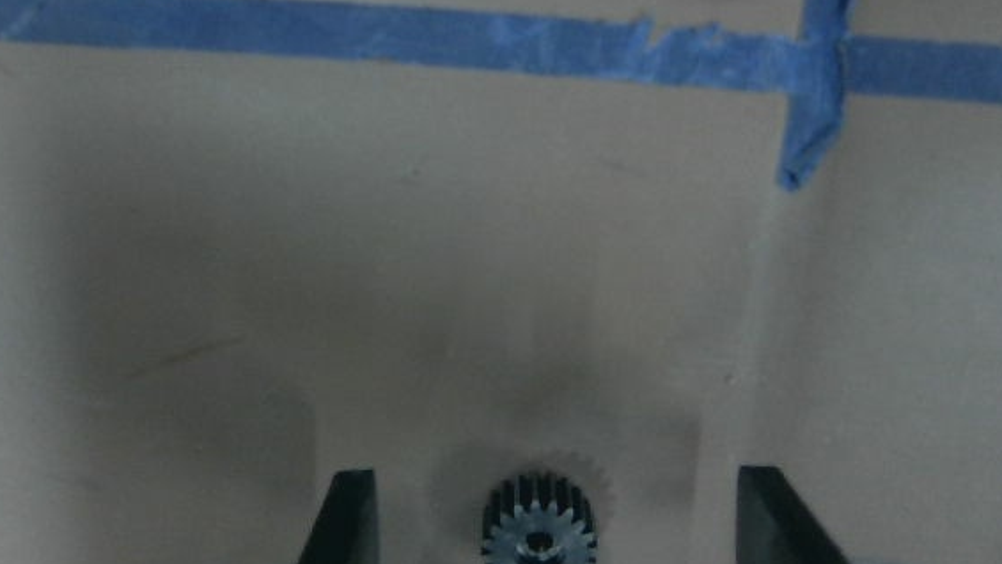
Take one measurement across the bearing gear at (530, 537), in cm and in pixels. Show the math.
Actual size ≈ 2.1 cm
Edge pixels: (483, 537), (594, 537)
Size in pixels = 594 - 483 = 111 px
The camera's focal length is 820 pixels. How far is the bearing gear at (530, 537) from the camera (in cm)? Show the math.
Depth = focal length × actual size / size in pixels = 820 × 2.1 / 111 = 15.5 cm
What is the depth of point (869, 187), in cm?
14.6
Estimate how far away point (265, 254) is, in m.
0.153
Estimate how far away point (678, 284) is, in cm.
15.1
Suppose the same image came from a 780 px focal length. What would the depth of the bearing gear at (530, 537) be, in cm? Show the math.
Depth = focal length × actual size / size in pixels = 780 × 2.1 / 111 = 14.8 cm
